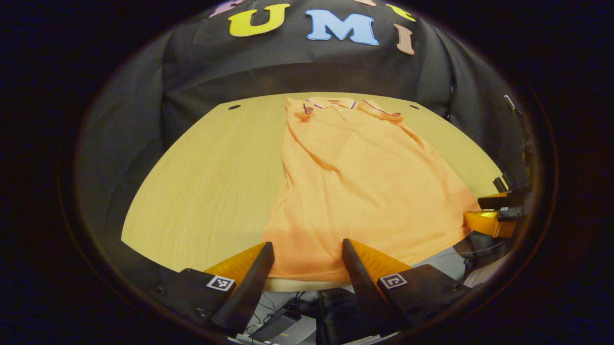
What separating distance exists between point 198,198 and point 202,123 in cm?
40.6

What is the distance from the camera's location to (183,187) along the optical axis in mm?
212

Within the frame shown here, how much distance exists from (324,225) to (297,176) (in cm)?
9.1

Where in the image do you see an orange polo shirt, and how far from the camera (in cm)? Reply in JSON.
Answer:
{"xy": [360, 181], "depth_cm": 20.6}

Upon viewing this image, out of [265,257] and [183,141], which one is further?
[183,141]

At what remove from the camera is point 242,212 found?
0.180 meters

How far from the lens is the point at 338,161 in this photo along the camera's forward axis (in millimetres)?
238

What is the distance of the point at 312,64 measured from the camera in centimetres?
55.1

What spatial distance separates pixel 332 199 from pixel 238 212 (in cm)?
12.3

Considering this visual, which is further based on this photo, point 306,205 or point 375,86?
point 375,86

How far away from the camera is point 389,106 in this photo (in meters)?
0.516

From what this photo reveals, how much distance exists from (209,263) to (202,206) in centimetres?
9.8

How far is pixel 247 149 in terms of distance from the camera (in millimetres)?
285

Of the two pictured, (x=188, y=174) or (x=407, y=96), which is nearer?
(x=188, y=174)

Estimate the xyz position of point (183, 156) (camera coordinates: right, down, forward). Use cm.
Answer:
(-30.9, -5.6, 28.6)

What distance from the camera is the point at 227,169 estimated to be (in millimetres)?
244

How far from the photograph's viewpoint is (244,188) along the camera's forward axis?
0.694 ft

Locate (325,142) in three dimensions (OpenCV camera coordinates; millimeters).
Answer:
(36, -74, 284)

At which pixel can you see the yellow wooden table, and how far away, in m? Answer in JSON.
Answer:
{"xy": [206, 181], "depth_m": 0.222}
